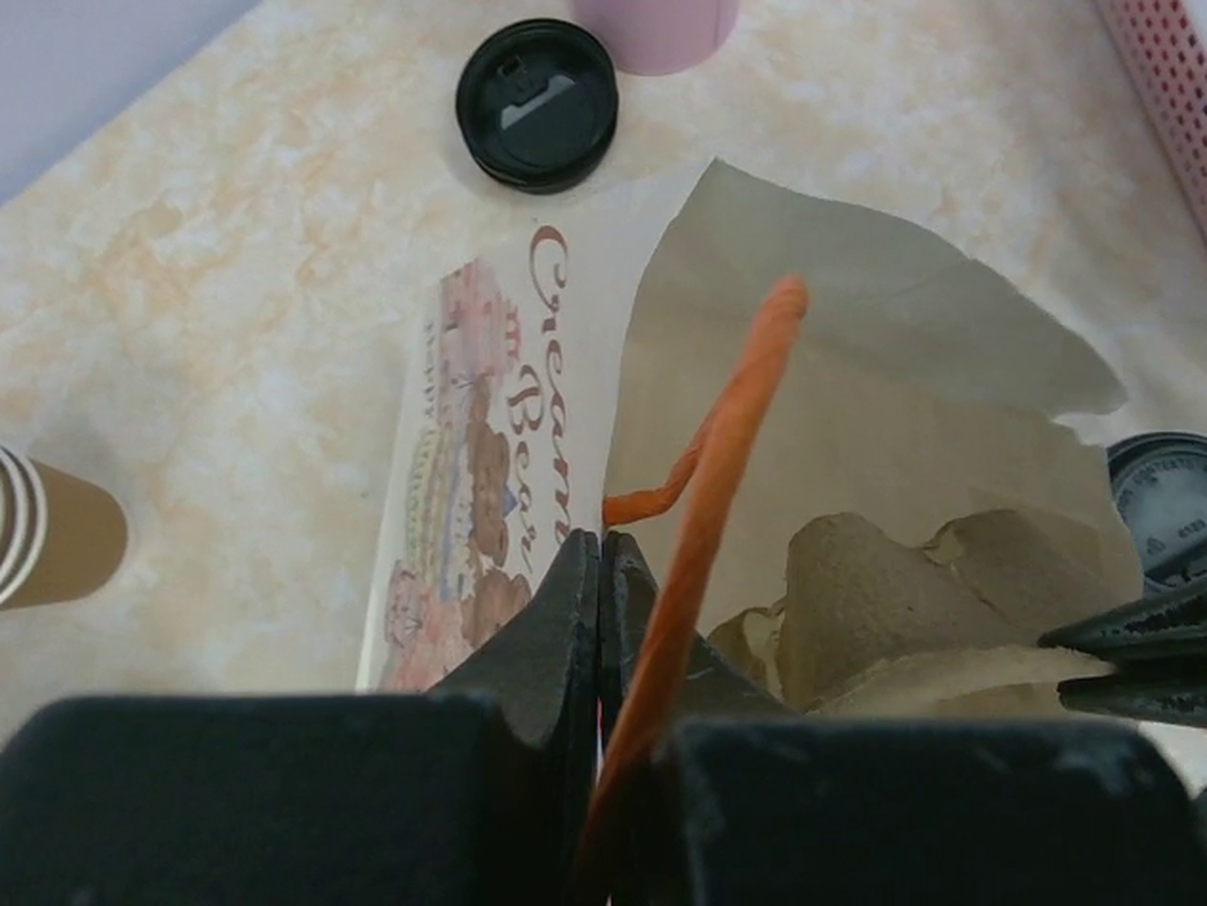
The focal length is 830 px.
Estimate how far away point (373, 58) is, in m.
0.520
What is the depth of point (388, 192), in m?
0.500
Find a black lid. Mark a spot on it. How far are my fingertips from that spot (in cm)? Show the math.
Where the fingertips would meet: at (601, 555), depth: about 14.9 cm
Black lid: at (535, 104), depth: about 47.5 cm
Ahead = object depth - fingertip depth = 47.5 - 14.9 = 32.6 cm
Right of the fingertips: about -3.8 cm
Down from the fingertips: about -21.7 cm
Total distance = sqrt(ahead^2 + right^2 + down^2) = sqrt(32.6^2 + (-3.8)^2 + (-21.7)^2) = 39.3 cm
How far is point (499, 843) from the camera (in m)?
0.037
